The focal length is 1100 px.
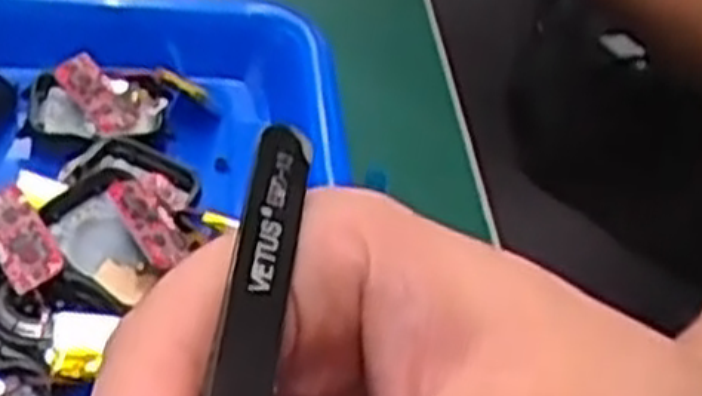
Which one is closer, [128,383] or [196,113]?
[128,383]

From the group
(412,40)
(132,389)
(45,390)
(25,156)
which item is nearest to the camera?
(132,389)

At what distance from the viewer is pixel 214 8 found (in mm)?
388

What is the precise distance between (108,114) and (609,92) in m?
0.395

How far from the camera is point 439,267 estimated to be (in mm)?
182

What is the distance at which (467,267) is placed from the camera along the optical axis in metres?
0.186

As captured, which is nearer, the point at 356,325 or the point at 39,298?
the point at 356,325

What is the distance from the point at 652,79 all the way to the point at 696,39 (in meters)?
0.038

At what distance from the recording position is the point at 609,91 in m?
0.673

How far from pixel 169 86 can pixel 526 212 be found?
0.352 meters

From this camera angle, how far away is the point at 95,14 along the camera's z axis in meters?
0.390

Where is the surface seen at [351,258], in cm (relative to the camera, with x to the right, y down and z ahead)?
(0.0, 1.0, 17.8)

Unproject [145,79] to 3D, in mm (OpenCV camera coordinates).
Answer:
(-69, -40, 371)

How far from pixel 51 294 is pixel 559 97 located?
46.3 cm

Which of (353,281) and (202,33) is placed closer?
(353,281)

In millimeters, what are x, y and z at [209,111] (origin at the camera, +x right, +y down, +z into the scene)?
(-48, -29, 375)

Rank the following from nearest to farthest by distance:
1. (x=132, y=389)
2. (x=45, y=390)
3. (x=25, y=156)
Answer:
(x=132, y=389) < (x=45, y=390) < (x=25, y=156)

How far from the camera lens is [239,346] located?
17.3 cm

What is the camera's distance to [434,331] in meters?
0.175

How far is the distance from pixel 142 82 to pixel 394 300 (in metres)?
0.217

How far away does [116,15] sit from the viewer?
388 mm

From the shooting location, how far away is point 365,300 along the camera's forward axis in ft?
0.583
